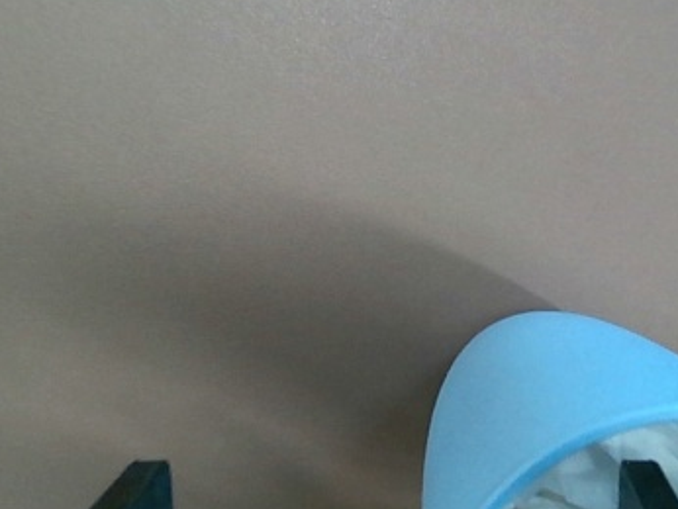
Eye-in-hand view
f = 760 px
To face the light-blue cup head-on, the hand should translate 3.2 cm right and 2.1 cm up.
